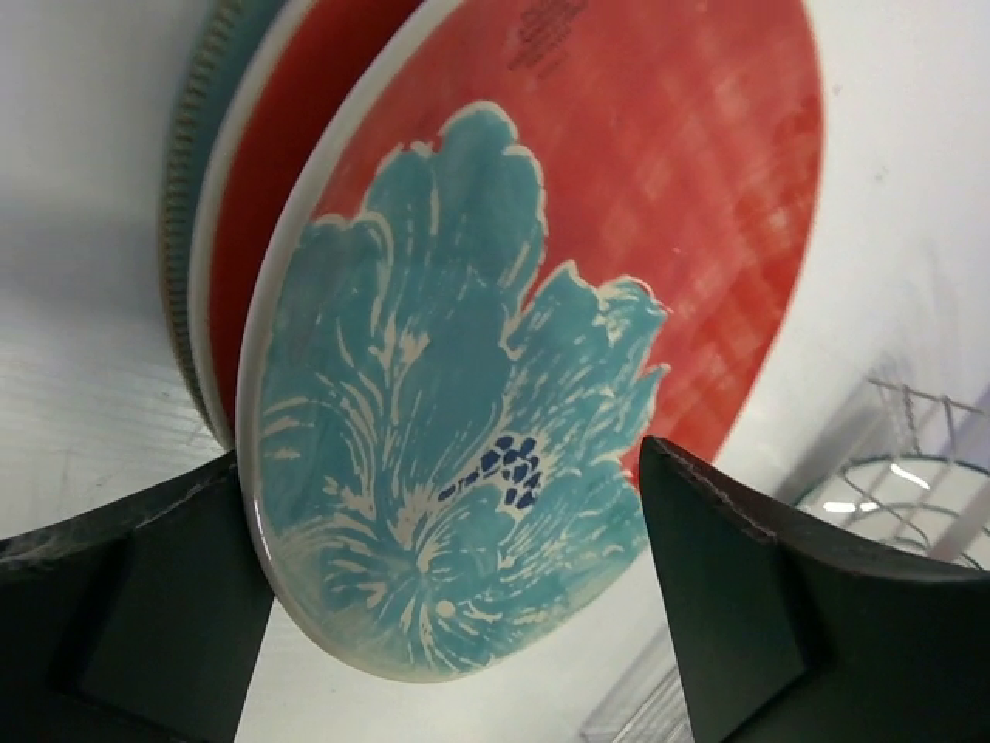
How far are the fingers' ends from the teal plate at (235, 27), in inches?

4.1

